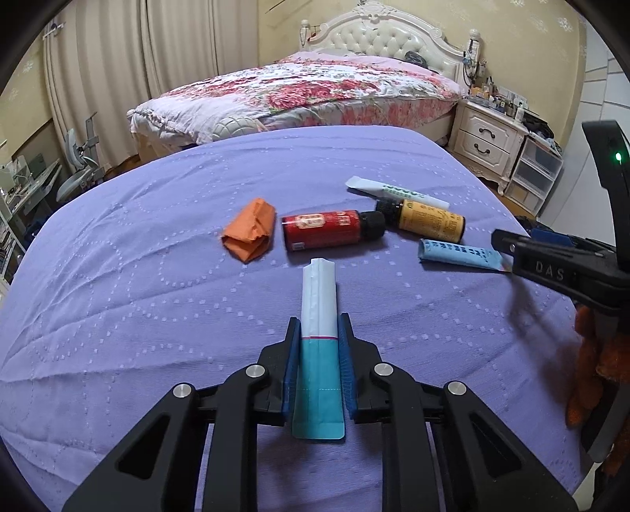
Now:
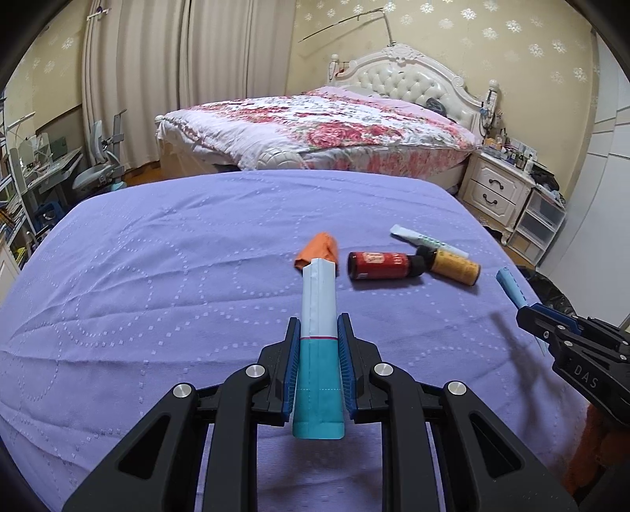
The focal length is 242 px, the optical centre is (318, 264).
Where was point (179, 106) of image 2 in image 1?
[150, 97]
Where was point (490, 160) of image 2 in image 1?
[477, 108]
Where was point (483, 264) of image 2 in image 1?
[470, 216]
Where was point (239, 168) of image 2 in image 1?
[199, 146]
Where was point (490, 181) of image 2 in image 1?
[481, 130]
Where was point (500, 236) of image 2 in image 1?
[496, 186]
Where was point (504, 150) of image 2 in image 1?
[492, 98]
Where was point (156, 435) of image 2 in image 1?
on the gripper
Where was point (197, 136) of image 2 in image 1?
[161, 122]
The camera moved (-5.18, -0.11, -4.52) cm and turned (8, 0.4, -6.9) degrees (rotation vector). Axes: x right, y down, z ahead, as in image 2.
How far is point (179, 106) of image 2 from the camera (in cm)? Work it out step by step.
Match in image 1: (150, 97)
Lens distortion: too large to triangulate
Depth ~ 180.6 cm
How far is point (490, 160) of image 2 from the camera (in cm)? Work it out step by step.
Match in image 1: (477, 108)
Lens distortion: too large to triangulate
Depth ~ 126.7 cm
